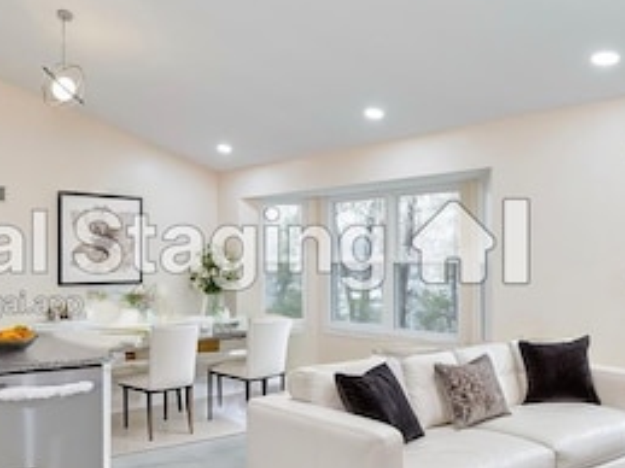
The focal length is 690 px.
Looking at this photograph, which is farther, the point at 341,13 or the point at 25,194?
the point at 25,194

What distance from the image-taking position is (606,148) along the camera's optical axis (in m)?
4.98

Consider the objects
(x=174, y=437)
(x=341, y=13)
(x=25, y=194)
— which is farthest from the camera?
(x=25, y=194)

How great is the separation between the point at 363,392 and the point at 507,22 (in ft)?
7.37

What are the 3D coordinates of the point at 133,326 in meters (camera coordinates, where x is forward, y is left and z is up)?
(5.83, 1.57, -0.82)

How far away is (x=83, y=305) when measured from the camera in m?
6.33

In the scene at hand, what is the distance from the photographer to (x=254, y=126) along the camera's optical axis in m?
6.16

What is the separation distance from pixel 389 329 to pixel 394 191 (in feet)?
4.09

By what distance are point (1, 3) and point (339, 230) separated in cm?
382

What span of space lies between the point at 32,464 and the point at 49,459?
85mm

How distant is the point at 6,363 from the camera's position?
9.31 feet

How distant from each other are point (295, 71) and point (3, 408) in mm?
3201

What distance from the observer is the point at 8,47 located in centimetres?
516

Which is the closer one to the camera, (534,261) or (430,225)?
(534,261)

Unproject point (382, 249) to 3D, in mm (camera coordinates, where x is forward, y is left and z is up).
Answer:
(6692, -582, -155)

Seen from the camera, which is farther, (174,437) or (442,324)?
(442,324)

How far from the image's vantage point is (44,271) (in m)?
6.10

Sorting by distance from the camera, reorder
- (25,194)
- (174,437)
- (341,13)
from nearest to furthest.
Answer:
(341,13)
(174,437)
(25,194)

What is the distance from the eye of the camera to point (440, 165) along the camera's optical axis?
228 inches

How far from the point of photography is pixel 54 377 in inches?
114

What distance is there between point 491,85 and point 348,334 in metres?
2.84

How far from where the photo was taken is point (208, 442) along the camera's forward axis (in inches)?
197

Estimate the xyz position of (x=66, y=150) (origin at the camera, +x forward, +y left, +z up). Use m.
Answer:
(6.31, 2.37, 0.80)
